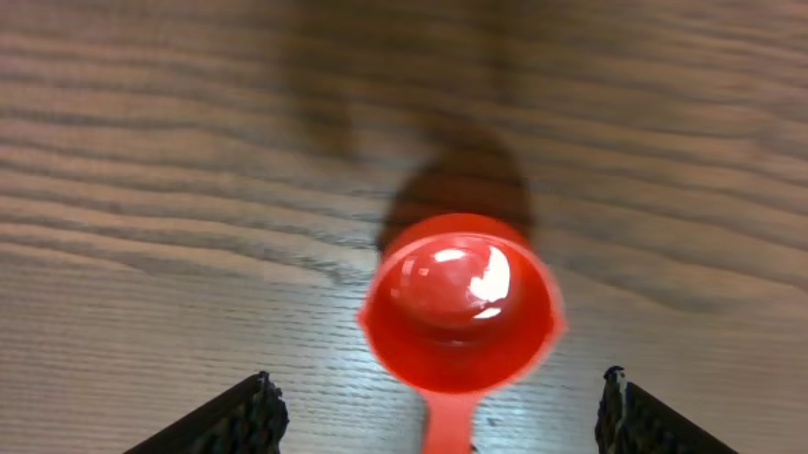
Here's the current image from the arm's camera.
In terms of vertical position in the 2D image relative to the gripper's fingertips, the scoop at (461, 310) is further up.
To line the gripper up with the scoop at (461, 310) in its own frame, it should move 1 cm to the right and 3 cm down.
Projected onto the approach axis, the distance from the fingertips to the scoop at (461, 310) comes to 8 cm.
